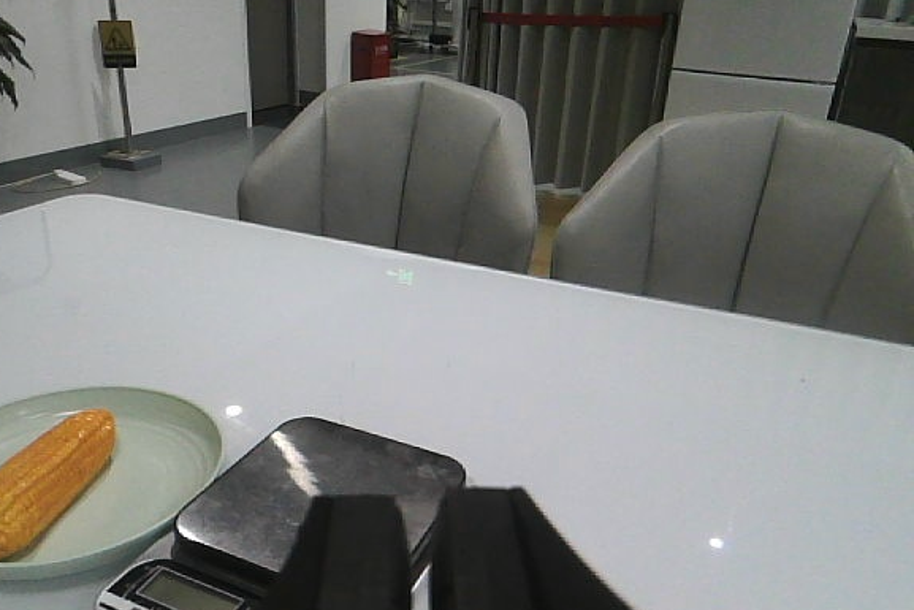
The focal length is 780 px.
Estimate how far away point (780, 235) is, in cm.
106.6
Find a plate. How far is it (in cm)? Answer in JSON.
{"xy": [170, 446], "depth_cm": 56.1}
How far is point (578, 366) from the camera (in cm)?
71.4
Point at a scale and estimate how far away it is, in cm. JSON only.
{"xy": [182, 604], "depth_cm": 40.4}
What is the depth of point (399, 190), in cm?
128.8
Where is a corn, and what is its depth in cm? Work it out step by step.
Position in the image: (18, 501)
Edge pixels: (13, 458), (63, 509)
Size in the image = √((63 − 13)² + (509 − 458)²) = 71 px
Physical size ≈ 4.2 cm
Depth = focal length × physical size / size in the image = 780 × 4.2 / 71 = 46.1 cm
